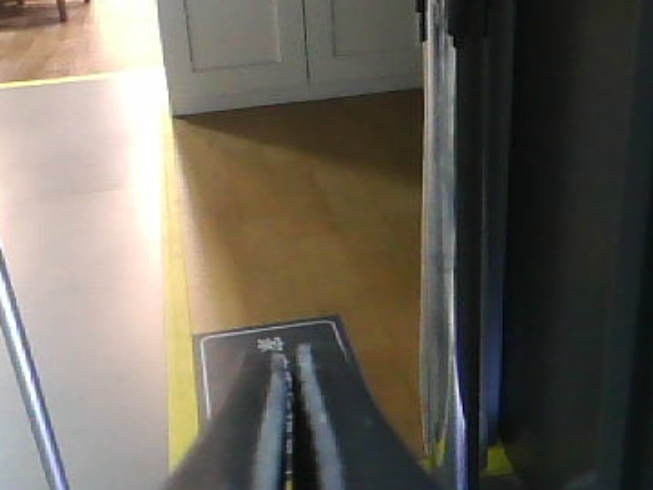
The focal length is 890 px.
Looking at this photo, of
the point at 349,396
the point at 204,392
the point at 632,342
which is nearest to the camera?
the point at 349,396

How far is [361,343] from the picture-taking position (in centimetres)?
174.2

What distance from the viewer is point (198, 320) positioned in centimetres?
184.0

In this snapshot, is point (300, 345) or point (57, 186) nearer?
point (300, 345)

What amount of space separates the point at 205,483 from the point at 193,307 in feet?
5.98

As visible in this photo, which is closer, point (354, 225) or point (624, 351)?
point (624, 351)

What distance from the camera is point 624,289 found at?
370mm

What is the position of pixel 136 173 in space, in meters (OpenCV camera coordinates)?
(-0.542, -0.204, 2.528)

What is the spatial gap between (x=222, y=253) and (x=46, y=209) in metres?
0.59

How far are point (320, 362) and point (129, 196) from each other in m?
2.34

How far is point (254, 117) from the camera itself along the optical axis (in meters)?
2.87

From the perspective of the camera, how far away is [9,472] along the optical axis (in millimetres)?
1467

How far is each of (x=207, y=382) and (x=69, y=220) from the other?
837 millimetres

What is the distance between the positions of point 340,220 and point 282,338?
51.3 cm

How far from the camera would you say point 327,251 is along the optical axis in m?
2.06

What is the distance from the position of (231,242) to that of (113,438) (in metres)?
0.70

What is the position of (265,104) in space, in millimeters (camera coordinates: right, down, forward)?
(-205, -472, 2971)

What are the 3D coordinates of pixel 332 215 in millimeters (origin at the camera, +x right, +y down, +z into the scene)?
(15, -75, 2224)

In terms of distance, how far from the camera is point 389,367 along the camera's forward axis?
1.67 metres

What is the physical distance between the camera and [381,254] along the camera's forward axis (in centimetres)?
204.5

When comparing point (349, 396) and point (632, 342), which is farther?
point (632, 342)

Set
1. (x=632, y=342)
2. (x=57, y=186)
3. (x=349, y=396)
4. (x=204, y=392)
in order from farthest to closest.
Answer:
(x=57, y=186) → (x=204, y=392) → (x=632, y=342) → (x=349, y=396)

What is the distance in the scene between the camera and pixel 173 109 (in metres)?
2.92
